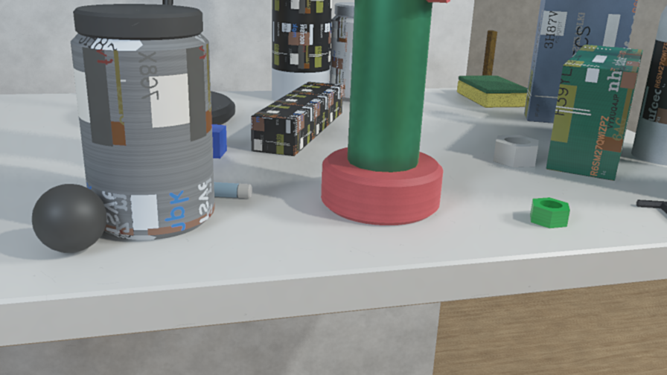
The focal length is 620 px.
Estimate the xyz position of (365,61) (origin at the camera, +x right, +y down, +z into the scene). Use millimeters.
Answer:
(22, -86, 423)

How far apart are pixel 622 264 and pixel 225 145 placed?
1.161ft

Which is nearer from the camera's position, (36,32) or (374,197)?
(374,197)

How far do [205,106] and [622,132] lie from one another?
360 mm

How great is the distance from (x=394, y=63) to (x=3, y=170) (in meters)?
0.342

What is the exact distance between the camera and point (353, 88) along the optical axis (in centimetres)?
44.1

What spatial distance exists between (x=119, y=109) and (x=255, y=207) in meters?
0.133

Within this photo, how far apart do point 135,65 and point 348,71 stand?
0.461 metres

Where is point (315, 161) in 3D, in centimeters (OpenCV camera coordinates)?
(-1.7, -2.4, 57.2)

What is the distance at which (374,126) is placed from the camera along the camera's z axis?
43.4 centimetres

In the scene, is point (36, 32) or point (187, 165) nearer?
point (187, 165)

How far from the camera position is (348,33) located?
779 millimetres

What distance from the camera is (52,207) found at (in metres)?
0.362

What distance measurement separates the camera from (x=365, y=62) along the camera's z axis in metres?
0.423

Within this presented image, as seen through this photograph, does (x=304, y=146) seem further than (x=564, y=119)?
Yes

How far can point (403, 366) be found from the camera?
4.476 feet

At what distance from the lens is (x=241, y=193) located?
475mm

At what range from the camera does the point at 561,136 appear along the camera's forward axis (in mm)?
560

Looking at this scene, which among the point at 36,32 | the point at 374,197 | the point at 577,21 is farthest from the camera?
the point at 36,32

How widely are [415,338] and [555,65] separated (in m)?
0.786

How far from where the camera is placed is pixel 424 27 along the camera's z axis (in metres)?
0.418

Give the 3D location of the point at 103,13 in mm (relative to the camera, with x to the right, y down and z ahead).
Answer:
(-133, -100, 356)

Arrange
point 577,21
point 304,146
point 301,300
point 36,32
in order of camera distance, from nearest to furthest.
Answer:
point 301,300
point 304,146
point 577,21
point 36,32
